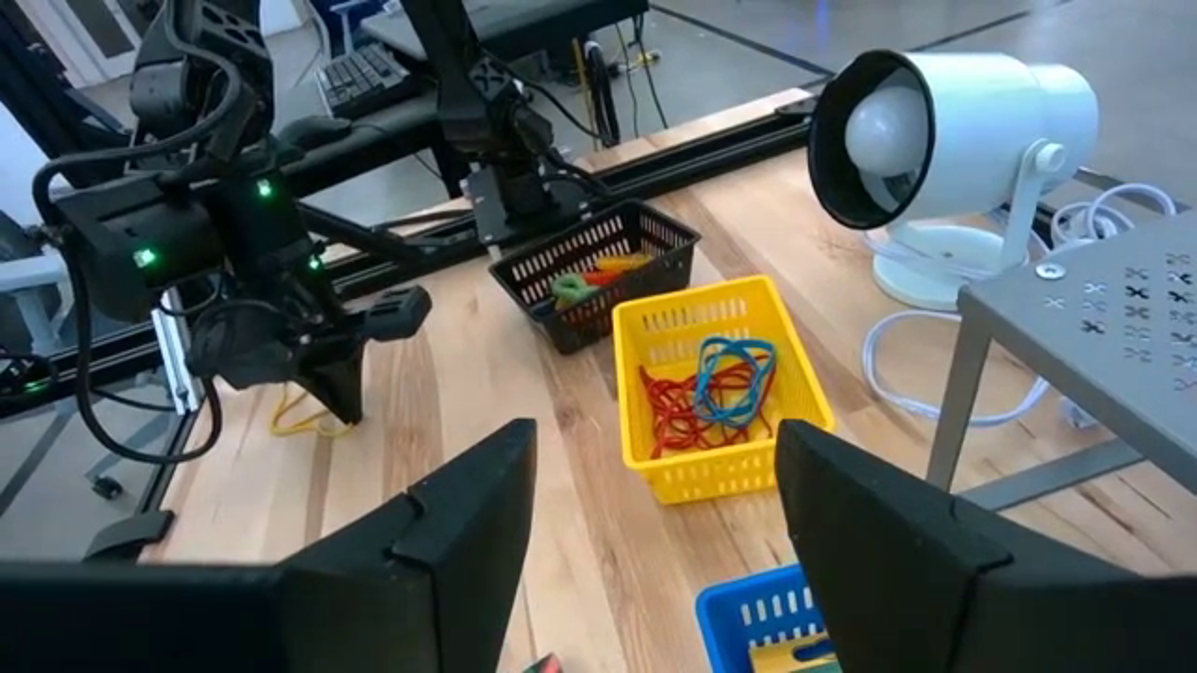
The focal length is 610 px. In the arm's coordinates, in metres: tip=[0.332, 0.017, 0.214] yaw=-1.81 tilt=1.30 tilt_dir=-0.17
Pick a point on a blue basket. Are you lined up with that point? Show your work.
Blue basket: pixel (758, 610)
Going straight down, the gripper lands: below the image
Error right in the image: about 0.016 m
Error up in the image: about 0.068 m
Image right, in the arm's axes = (cos(yaw), sin(yaw)) = (cos(-1.81), sin(-1.81)) = (-0.237, -0.972)
Image up, in the arm's axes = (-sin(yaw), cos(yaw)) = (0.972, -0.237)
Move = error right * image right + error up * image up = 0.016 * (-0.237, -0.972) + 0.068 * (0.972, -0.237) = (0.062, -0.032) m
New position = tip + move = (0.332, 0.017) + (0.062, -0.032) = (0.394, -0.015) m
Distance to move = sqrt(0.062^2 + (-0.032)^2) = 0.070 m
Lined up (within 0.02 m)? 0.070 >= 0.02, so no
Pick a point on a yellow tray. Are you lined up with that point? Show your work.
Yellow tray: pixel (734, 309)
Going straight down, the gripper lands: below the image
Error right in the image: about 0.044 m
Error up in the image: about 0.291 m
Image right, in the arm's axes = (cos(yaw), sin(yaw)) = (cos(-1.81), sin(-1.81)) = (-0.237, -0.972)
Image up, in the arm's axes = (-sin(yaw), cos(yaw)) = (0.972, -0.237)
Move = error right * image right + error up * image up = 0.044 * (-0.237, -0.972) + 0.291 * (0.972, -0.237) = (0.272, -0.112) m
New position = tip + move = (0.332, 0.017) + (0.272, -0.112) = (0.604, -0.095) m
Distance to move = sqrt(0.272^2 + (-0.112)^2) = 0.294 m
Lined up (within 0.02 m)? 0.294 >= 0.02, so no
